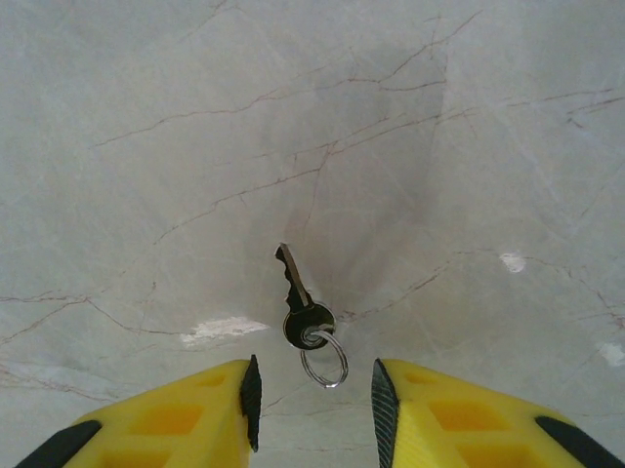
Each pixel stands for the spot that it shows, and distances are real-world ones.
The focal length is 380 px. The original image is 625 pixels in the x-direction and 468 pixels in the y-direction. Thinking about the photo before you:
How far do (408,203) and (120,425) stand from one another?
2.86 inches

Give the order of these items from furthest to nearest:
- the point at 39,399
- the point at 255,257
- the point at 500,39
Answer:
the point at 39,399 > the point at 255,257 > the point at 500,39

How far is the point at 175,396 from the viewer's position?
0.238 ft

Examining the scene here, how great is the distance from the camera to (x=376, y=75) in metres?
0.082

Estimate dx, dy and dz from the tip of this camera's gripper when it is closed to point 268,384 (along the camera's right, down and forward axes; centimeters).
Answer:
(-1.3, 0.9, 2.0)

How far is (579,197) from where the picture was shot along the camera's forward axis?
0.274 ft

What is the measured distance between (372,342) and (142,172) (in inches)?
2.96

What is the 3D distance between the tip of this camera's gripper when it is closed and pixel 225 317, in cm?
3.1

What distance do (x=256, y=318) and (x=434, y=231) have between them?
0.053 meters

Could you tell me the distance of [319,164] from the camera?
0.090 metres

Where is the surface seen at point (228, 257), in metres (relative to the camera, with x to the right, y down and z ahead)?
(-0.021, 0.006, 0.102)

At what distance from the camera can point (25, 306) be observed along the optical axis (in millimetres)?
118

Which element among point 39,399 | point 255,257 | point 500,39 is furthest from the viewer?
point 39,399

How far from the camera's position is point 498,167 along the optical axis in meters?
0.084

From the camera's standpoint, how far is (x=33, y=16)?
3.54 inches

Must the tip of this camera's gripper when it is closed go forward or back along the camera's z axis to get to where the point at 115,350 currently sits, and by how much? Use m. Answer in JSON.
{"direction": "forward", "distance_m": 0.025}

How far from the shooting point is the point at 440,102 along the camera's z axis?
8.2 cm

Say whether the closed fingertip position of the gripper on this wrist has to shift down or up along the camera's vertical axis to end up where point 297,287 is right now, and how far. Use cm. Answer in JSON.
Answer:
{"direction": "up", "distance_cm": 2.2}

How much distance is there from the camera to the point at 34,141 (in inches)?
3.94

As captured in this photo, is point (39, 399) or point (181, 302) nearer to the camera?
point (181, 302)

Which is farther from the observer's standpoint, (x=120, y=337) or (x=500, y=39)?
(x=120, y=337)

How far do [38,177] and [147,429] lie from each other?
76 millimetres

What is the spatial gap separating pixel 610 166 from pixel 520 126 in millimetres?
21

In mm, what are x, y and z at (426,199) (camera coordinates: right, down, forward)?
(27, -8, 89)

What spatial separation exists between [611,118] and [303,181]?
0.217 feet

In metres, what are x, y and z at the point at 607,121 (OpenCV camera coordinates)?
(0.062, -0.024, 0.078)
